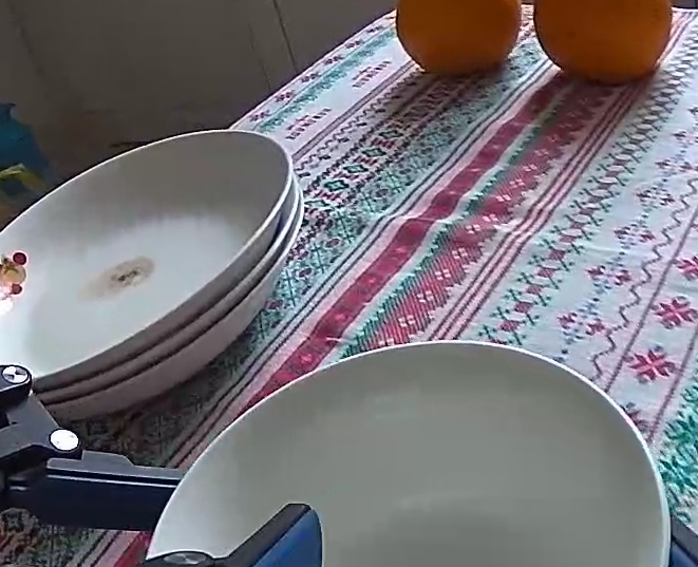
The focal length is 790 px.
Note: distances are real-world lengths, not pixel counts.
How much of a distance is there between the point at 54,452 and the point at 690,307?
0.22 metres

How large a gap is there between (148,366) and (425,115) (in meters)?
0.25

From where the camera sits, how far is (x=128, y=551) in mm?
255

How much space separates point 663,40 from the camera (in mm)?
407

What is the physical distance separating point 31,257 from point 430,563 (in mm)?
304

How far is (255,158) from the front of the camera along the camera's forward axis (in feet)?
1.23

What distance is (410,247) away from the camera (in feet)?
1.15

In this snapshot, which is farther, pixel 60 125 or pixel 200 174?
pixel 60 125

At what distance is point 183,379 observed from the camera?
0.30 m

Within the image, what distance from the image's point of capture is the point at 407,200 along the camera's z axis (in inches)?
15.02

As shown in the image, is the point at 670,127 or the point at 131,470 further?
the point at 670,127

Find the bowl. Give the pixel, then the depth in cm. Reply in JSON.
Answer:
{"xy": [466, 495], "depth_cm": 17.0}

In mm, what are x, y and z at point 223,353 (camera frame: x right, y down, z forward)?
(-53, 28, 328)

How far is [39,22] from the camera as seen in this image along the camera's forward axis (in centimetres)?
177.6

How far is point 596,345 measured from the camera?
269mm

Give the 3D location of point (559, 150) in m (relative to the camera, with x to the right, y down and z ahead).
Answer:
(0.104, -0.068, 0.383)

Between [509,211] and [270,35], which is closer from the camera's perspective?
[509,211]

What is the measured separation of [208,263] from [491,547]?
25.0 centimetres
